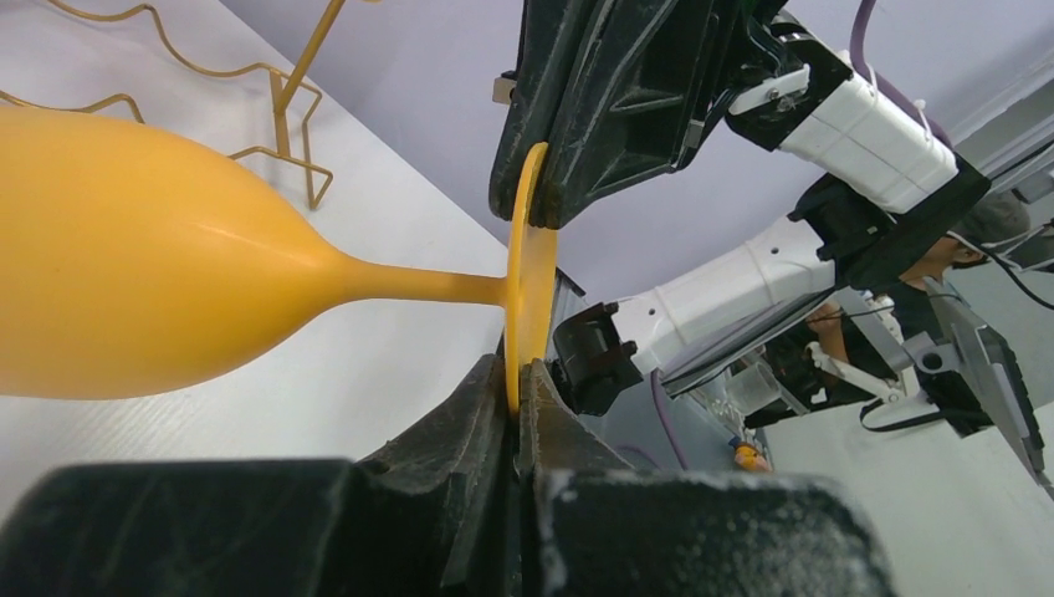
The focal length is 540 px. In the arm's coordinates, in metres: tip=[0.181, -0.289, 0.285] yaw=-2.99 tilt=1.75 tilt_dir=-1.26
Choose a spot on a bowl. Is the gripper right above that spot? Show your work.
Bowl: pixel (137, 299)
Where the gripper would land: below the image
Gap right in the image ≈ -0.084 m
Gap up in the image ≈ -0.016 m (measured in the arm's xy plane; from this camera angle, the point appears above the landing spot)
Image right, in the arm's axes = (cos(yaw), sin(yaw)) = (cos(-2.99), sin(-2.99)) = (-0.989, -0.151)
Image up, in the arm's axes = (-sin(yaw), cos(yaw)) = (0.151, -0.989)
Move = gap right * image right + gap up * image up = -0.084 * (-0.989, -0.151) + (-0.016) * (0.151, -0.989) = (0.081, 0.029) m
Target = tip + move = (0.181, -0.289) + (0.081, 0.029) = (0.262, -0.260) m
Length of the move = sqrt(0.081^2 + 0.029^2) = 0.086 m
Lined up (within 0.02 m)? 0.086 >= 0.02, so no
